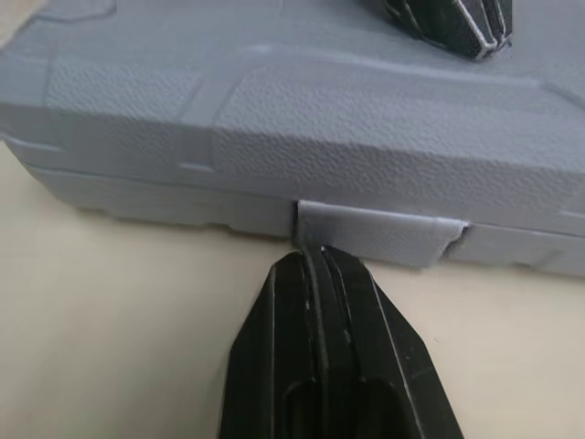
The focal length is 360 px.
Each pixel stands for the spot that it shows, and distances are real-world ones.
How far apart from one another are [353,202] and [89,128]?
5.9 centimetres

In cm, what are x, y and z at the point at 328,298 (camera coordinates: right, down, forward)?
(0.7, 1.4, 6.6)

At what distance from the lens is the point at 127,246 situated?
10.7 centimetres

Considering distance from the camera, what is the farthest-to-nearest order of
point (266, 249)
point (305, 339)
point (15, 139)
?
1. point (266, 249)
2. point (15, 139)
3. point (305, 339)

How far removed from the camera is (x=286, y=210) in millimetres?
88

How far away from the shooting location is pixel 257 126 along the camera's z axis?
0.226 feet

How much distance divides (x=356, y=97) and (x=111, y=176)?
6.1 centimetres

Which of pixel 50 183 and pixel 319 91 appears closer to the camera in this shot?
pixel 319 91

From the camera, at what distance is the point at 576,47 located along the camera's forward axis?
9.4 centimetres

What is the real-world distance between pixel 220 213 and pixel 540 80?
0.082m

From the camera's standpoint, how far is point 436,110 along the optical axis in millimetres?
72

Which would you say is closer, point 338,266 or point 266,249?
point 338,266

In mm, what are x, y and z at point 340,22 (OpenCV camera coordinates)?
(13, -52, 94)

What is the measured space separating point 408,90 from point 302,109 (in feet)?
0.079

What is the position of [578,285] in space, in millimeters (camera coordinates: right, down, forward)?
(85, 19, 104)

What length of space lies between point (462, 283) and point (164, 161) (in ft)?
0.287

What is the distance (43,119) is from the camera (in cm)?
7.6

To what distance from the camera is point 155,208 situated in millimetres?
98

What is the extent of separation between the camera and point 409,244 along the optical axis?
0.090 metres

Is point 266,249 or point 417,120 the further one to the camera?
point 266,249

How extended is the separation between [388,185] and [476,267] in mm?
51

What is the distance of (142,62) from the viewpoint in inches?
3.11

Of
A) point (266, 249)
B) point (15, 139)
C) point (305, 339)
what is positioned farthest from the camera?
point (266, 249)
